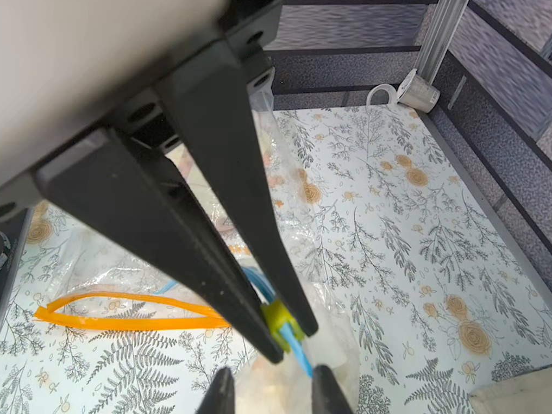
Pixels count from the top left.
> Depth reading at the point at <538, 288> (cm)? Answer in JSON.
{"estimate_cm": 55.6}
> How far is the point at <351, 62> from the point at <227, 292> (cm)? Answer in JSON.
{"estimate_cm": 72.1}
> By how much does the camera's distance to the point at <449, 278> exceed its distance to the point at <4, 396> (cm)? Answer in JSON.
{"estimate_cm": 14.6}
